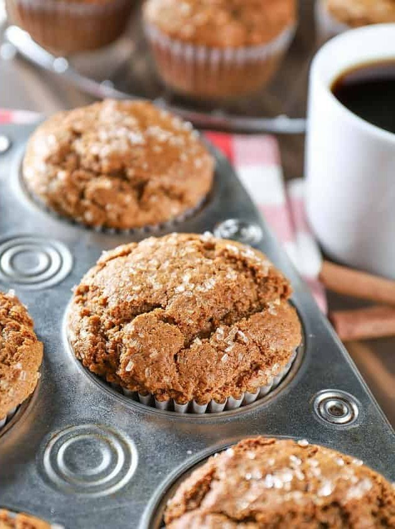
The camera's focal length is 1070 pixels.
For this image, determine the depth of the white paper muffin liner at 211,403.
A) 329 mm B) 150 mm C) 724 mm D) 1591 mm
A

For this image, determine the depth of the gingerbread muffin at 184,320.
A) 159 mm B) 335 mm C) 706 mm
B

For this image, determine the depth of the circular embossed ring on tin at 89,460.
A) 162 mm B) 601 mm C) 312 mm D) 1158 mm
C

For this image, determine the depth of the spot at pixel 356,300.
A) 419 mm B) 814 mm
A

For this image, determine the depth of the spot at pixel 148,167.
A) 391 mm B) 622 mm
A

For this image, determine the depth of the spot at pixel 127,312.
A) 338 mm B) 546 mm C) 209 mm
A

